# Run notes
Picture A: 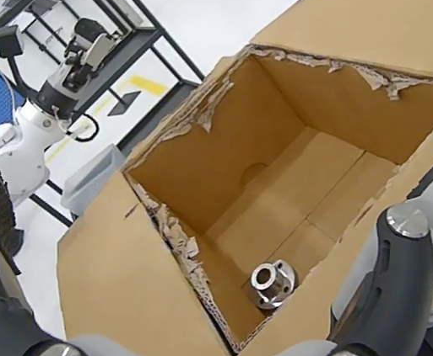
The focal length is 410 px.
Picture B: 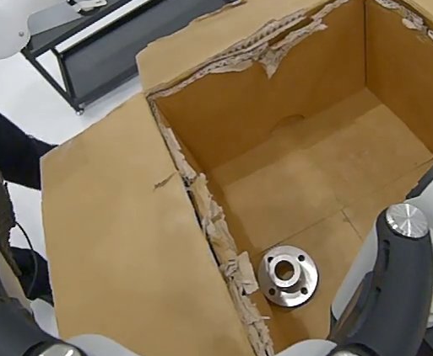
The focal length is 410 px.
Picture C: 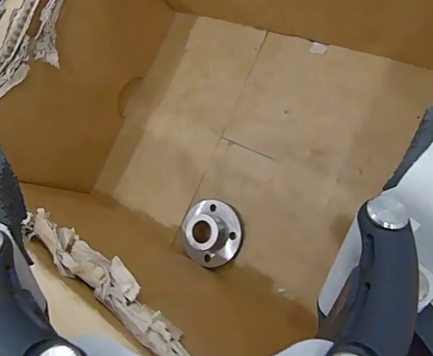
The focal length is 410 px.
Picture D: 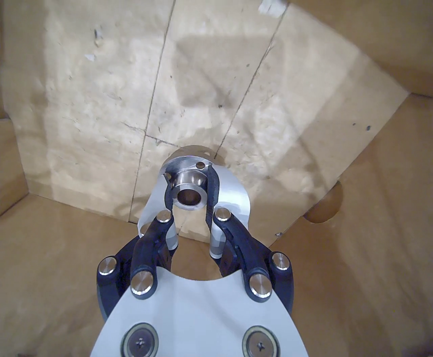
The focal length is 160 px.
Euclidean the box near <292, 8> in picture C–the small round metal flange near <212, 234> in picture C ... 19 cm
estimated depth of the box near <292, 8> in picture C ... 29 cm
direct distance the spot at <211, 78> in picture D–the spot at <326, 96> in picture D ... 19 cm
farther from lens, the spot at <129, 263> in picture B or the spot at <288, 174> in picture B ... the spot at <288, 174> in picture B
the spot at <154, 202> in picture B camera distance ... 31 cm
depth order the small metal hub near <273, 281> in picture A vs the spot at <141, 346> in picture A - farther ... the small metal hub near <273, 281> in picture A
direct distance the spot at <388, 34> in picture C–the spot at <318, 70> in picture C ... 7 cm
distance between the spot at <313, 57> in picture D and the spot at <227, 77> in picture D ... 13 cm
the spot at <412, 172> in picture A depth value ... 25 cm
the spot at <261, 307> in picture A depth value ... 46 cm
